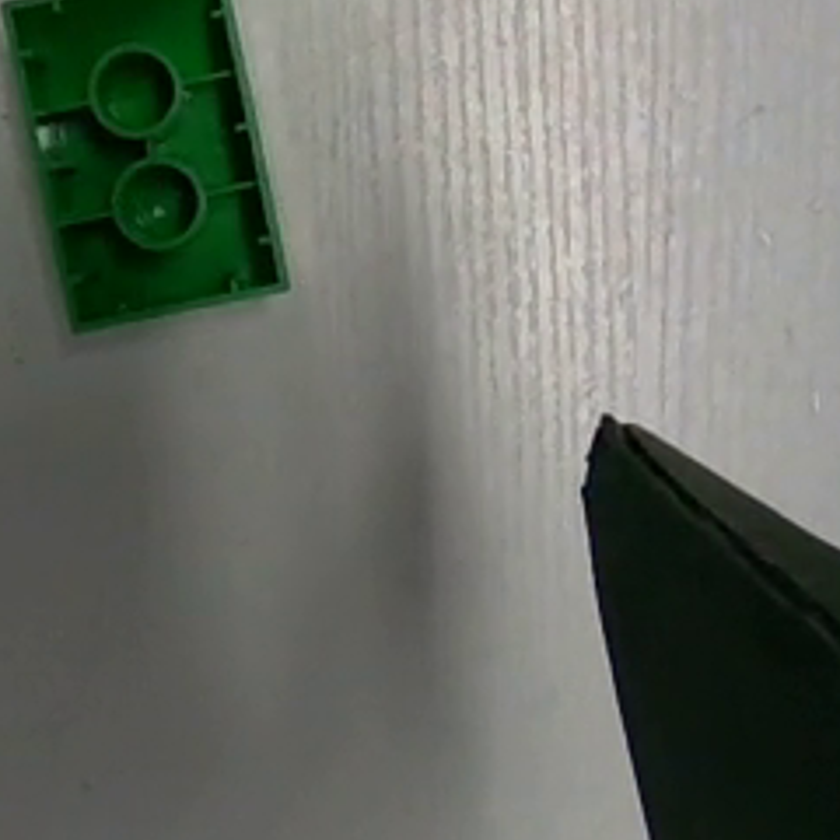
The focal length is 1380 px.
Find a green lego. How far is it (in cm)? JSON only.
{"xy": [131, 68], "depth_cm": 19.4}
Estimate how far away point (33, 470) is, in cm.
21.8
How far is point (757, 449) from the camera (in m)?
0.217
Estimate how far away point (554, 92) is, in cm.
21.2
